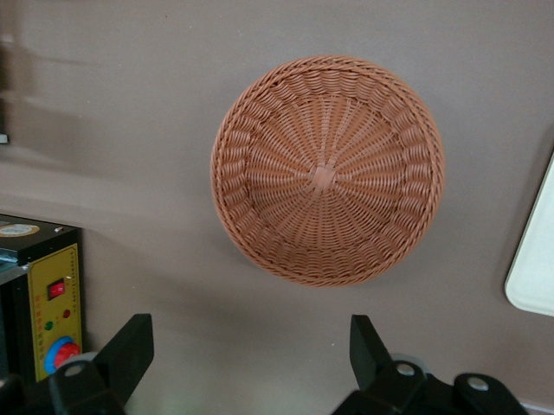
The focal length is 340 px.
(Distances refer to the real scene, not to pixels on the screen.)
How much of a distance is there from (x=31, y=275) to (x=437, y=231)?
57.5 centimetres

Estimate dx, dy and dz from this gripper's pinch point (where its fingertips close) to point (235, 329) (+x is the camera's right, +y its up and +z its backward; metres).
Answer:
(-0.061, -0.146, -0.400)

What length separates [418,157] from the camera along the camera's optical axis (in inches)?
16.51

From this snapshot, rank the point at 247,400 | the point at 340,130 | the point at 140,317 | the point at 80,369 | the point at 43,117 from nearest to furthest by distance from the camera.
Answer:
the point at 80,369, the point at 140,317, the point at 340,130, the point at 43,117, the point at 247,400

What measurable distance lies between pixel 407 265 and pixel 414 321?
9.1 cm

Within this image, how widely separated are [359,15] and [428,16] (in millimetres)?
84

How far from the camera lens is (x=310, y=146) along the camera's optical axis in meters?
0.465

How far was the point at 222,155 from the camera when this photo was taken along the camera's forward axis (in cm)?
44.2

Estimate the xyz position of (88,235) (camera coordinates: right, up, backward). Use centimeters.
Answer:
(-32.5, -4.0, -56.8)

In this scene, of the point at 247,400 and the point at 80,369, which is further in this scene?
the point at 247,400

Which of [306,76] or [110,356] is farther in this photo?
[306,76]

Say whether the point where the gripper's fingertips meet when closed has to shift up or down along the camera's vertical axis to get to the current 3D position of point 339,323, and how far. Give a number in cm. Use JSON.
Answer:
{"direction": "down", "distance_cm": 12.4}

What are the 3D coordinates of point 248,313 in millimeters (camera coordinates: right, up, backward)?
(-50, -167, -552)

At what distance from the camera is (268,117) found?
0.458 metres

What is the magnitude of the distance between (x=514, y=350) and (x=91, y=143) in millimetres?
717

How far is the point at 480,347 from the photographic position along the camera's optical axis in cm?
49.9

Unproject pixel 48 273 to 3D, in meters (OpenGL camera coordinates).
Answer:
(-0.347, -0.093, -0.502)

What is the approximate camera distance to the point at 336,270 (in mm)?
464

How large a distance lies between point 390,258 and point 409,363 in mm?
344

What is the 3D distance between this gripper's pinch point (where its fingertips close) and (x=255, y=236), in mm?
315

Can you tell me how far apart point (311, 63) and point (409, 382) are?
1.226 feet

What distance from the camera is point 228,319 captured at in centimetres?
56.2

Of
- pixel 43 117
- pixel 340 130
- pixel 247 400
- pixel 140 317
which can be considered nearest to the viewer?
pixel 140 317

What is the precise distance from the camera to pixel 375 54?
0.431 m

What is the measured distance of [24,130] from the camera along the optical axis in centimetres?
54.2

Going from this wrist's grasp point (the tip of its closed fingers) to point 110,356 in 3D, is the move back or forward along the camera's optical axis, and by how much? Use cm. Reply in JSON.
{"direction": "back", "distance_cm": 5.0}
